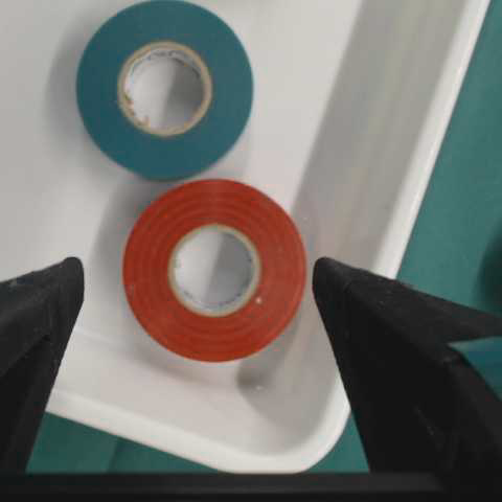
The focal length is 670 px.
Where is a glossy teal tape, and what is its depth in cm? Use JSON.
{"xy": [178, 156], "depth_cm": 27.3}
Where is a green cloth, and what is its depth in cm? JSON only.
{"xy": [476, 220], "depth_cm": 29.1}
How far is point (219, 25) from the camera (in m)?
0.269
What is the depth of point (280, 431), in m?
0.261
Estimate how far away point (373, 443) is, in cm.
13.3
